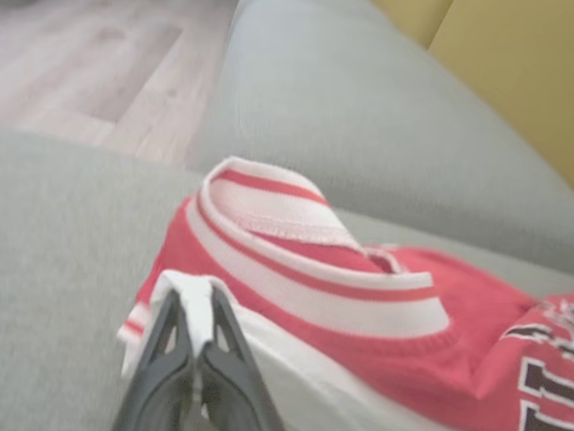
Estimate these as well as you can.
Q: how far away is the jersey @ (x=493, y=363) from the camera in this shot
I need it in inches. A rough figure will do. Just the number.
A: 6
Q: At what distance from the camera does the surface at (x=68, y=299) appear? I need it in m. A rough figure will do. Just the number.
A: 0.19
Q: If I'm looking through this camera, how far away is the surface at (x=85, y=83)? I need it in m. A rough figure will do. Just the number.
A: 1.25
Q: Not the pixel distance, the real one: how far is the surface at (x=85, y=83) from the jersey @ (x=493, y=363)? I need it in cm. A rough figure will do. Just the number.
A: 139
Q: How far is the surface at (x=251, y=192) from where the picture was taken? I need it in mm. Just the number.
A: 133
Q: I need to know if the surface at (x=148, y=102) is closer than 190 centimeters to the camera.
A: Yep.
